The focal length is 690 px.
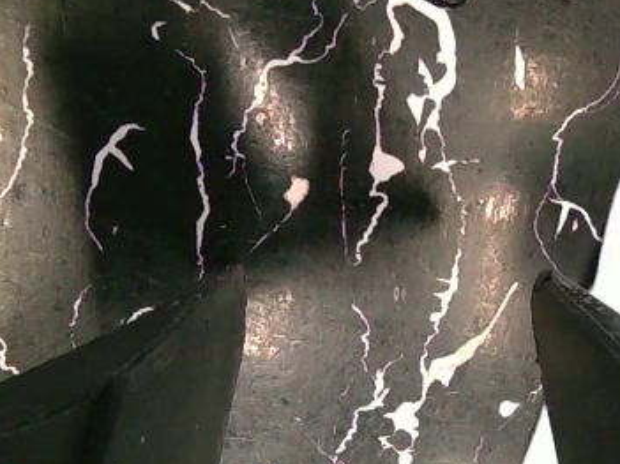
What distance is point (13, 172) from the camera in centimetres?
14.1

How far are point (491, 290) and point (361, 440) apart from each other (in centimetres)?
5.2

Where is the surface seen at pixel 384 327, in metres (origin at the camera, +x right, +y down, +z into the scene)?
(0.019, 0.024, 0.173)

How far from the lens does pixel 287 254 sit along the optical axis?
6.31 inches

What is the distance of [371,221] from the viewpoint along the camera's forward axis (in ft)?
0.53

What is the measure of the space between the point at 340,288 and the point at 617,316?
71mm

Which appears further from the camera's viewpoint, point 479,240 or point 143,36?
point 479,240

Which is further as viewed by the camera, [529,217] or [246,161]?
[529,217]

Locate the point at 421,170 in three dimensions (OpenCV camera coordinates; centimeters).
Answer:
(2.6, -1.5, 16.0)

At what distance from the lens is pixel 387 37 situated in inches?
5.79

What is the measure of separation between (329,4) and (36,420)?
101mm

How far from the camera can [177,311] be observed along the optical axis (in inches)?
4.70

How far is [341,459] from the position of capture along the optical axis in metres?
0.18

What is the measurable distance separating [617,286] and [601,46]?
0.07 m

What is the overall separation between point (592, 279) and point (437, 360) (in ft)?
0.16

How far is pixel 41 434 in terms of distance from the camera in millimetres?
69

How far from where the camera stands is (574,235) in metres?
0.18

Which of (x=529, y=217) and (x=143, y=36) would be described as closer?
(x=143, y=36)

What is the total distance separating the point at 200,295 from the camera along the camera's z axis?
127 mm

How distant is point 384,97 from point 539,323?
0.196 ft

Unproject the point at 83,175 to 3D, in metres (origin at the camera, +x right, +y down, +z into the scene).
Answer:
(-0.045, -0.012, 0.144)
